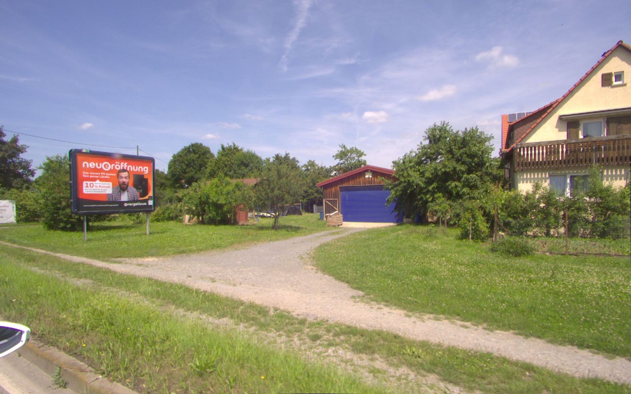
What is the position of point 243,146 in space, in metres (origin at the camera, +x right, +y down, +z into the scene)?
(-13.06, -9.63, 57.72)

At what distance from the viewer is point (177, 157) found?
6032 centimetres

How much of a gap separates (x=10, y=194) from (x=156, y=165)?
1749 centimetres

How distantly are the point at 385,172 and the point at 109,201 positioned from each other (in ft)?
66.8

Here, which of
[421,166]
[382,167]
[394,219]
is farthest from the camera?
[382,167]

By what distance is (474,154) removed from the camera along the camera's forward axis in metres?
20.1

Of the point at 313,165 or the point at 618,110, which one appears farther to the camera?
the point at 313,165

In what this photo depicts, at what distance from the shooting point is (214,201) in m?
21.7

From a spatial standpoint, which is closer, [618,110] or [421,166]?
[618,110]

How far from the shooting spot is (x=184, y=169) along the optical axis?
59364mm

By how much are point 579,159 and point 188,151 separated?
60.0m

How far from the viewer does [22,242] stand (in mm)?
15056

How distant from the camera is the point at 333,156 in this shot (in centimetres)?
6266

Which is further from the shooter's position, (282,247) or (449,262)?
(282,247)

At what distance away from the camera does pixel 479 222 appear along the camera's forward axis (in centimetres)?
1345

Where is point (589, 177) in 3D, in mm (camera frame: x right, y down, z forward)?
(13239, -1187, 15595)

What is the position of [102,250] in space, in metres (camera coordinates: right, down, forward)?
(-8.09, 1.74, 12.21)

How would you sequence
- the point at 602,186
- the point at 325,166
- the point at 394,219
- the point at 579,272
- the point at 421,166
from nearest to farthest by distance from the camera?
1. the point at 579,272
2. the point at 602,186
3. the point at 421,166
4. the point at 394,219
5. the point at 325,166

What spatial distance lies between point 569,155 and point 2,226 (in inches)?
1348

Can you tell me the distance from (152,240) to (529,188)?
61.2 ft

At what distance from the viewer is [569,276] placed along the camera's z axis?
24.4ft

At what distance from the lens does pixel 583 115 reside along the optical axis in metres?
16.7

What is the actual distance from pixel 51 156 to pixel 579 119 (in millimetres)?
73656
